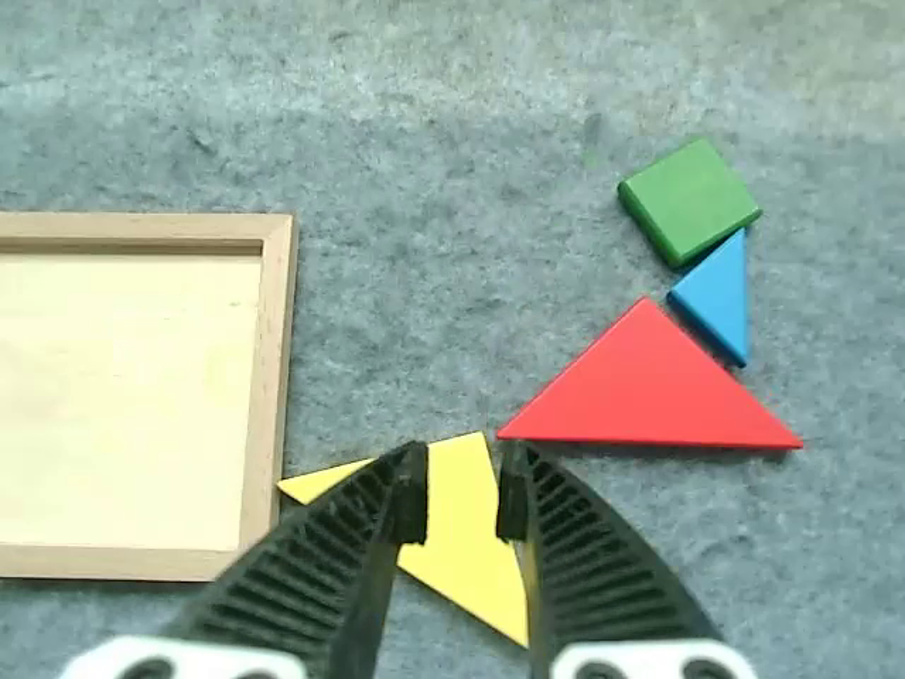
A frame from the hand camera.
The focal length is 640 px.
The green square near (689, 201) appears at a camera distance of 217mm.
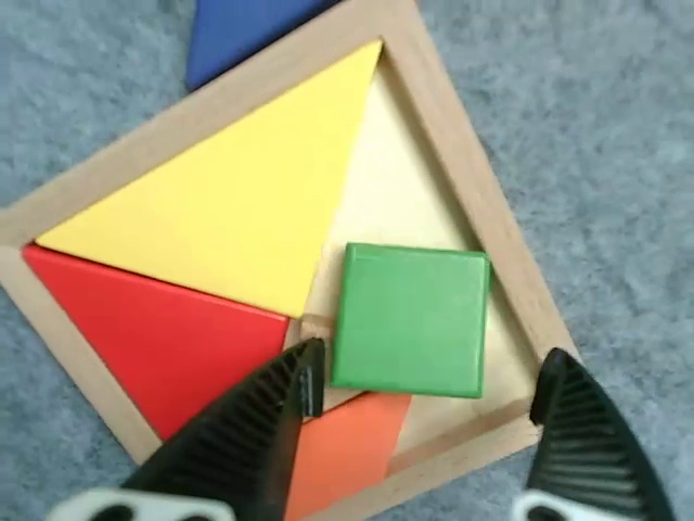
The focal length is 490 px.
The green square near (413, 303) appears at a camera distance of 122mm.
